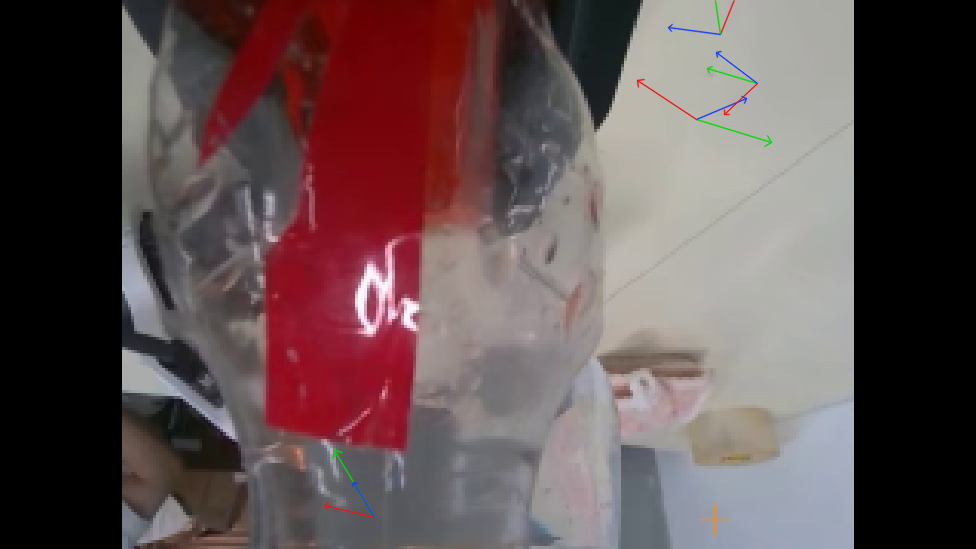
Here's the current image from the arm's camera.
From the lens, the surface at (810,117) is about 25 cm away.
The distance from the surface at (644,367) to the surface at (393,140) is 44 cm.
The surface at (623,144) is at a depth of 27 cm.
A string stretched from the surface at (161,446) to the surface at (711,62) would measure 104 cm.
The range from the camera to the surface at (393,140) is 6 cm.
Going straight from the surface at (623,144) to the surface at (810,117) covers 8 cm.
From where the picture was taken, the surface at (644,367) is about 46 cm away.
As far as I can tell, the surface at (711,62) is 23 cm from the camera.
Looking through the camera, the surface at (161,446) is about 93 cm away.
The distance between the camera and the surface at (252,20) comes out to 6 cm.
